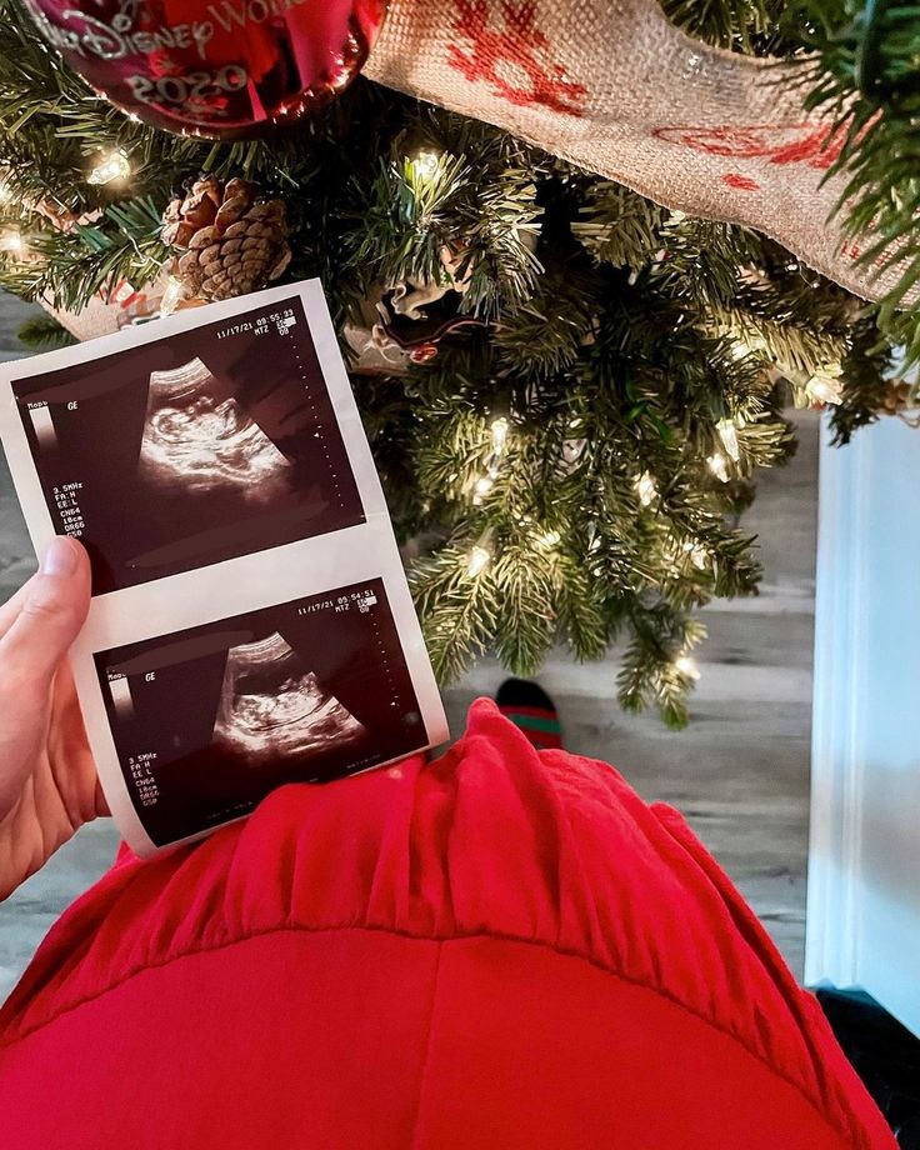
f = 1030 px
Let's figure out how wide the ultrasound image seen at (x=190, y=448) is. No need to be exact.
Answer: Around 0.09 m, I'd say.
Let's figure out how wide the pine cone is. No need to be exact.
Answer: Around 0.05 m, I'd say.
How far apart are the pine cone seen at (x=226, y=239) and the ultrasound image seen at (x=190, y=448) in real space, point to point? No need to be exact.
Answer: roughly 0.08 m
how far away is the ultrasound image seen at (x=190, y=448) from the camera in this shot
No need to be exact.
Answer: Maybe 0.39 m.
